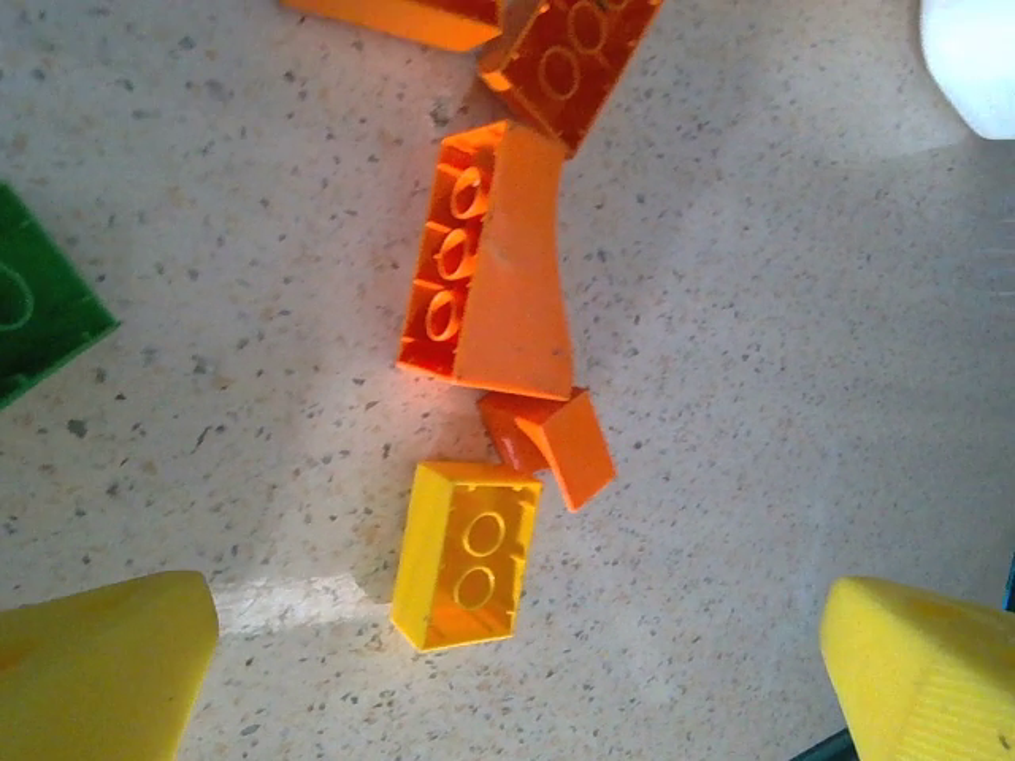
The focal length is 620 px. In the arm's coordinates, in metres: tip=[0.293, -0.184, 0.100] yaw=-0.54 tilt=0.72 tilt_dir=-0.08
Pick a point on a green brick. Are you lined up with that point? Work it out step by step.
Green brick: at (54, 317)
Where the gripper would land if it went straight down: (312, 464)
Error right in the image ≈ -0.052 m
Error up in the image ≈ 0.042 m
Image right, in the arm's axes = (cos(yaw), sin(yaw)) = (cos(-0.54), sin(-0.54)) = (0.858, -0.514)
Image up, in the arm's axes = (-sin(yaw), cos(yaw)) = (0.514, 0.858)
Move = error right · image right + error up · image up = -0.052 · (0.858, -0.514) + 0.042 · (0.514, 0.858) = (-0.023, 0.063) m
New position = tip + move = (0.293, -0.184) + (-0.023, 0.063) = (0.270, -0.121) m
Length of the move = √((-0.023)² + 0.063²) = 0.067 m
Lined up (within 0.02 m)? 0.067 ≥ 0.02, so no
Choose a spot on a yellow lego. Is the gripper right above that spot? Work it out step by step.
Yellow lego: at (470, 523)
Where the gripper would land if it went straight down: (312, 464)
Error right in the image ≈ 0.034 m
Error up in the image ≈ -0.018 m
Image right, in the arm's axes = (cos(yaw), sin(yaw)) = (cos(-0.54), sin(-0.54)) = (0.858, -0.514)
Image up, in the arm's axes = (-sin(yaw), cos(yaw)) = (0.514, 0.858)
Move = error right · image right + error up · image up = 0.034 · (0.858, -0.514) + (-0.018) · (0.514, 0.858) = (0.020, -0.033) m
New position = tip + move = (0.293, -0.184) + (0.020, -0.033) = (0.313, -0.217) m
Length of the move = √(0.020² + (-0.033)²) = 0.039 m
Lined up (within 0.02 m)? 0.039 ≥ 0.02, so no
